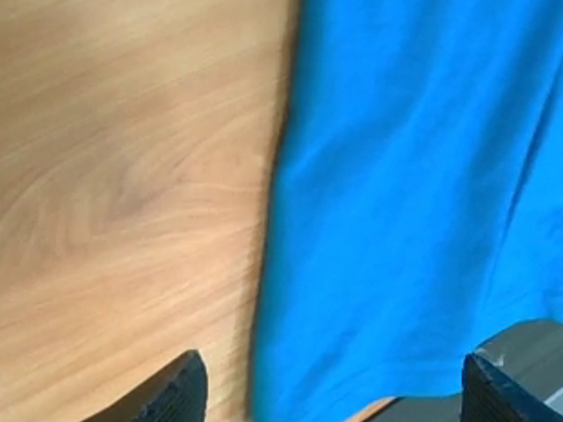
| camera range to point (22,297) (millimeters) | 169 |
| more distant of point (473,26) / point (113,13) | point (473,26) |
| depth excess of point (502,51) over point (505,408) (millimeters) | 104 |
| farther item, point (543,236) vs point (397,113) | point (543,236) |
